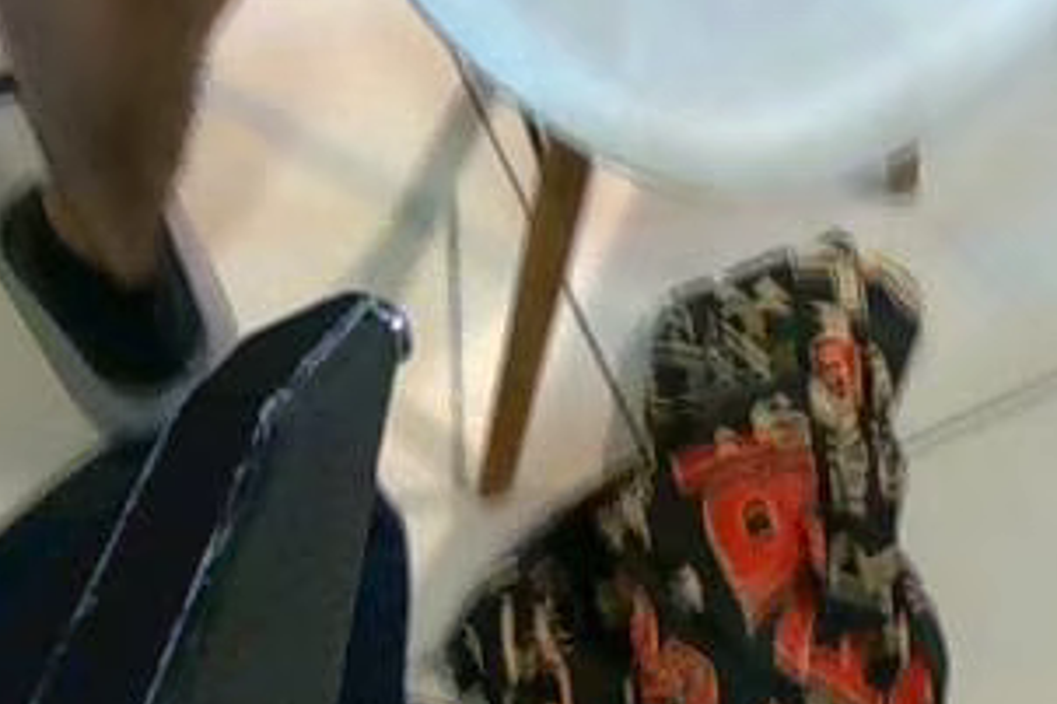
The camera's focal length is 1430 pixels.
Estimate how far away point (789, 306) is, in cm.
87.1
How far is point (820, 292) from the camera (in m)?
0.890
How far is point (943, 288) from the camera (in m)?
0.944
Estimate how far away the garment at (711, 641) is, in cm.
77.2
